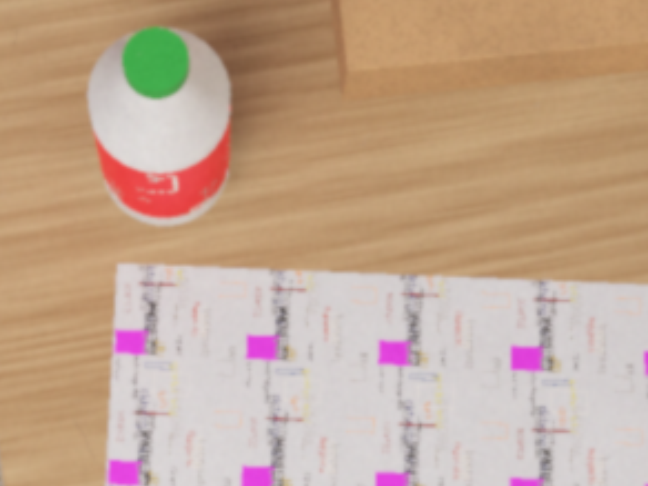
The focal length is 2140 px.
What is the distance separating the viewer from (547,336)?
3.628ft

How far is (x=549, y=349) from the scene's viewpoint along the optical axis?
1.10 m

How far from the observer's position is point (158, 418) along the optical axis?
42.77 inches

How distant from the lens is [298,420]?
109.0 centimetres

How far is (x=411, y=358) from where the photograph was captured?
1.10 metres
